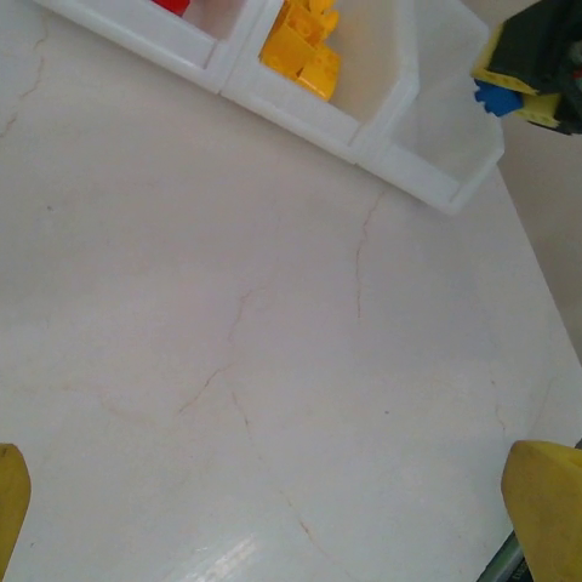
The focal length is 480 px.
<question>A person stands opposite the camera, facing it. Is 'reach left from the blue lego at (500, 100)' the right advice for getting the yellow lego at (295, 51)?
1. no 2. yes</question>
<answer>1. no</answer>
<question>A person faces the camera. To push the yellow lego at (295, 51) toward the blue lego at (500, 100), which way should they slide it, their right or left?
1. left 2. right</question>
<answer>1. left</answer>
